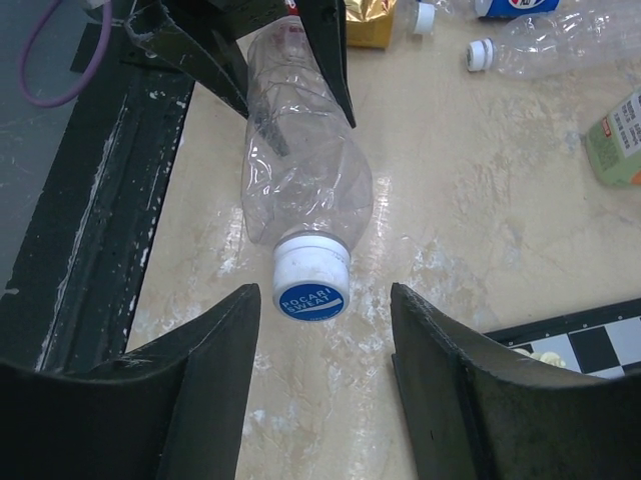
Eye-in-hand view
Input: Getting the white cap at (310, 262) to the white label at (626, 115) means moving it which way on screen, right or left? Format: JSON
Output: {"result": "right"}
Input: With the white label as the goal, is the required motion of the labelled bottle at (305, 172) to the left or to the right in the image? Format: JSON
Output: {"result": "right"}
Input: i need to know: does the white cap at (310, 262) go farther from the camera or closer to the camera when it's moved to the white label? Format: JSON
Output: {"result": "farther"}
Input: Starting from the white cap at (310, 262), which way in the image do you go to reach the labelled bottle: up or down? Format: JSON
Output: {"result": "up"}
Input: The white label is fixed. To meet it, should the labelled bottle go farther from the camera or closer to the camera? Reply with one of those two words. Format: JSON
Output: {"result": "farther"}
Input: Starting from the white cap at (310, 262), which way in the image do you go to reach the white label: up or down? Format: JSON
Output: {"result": "up"}
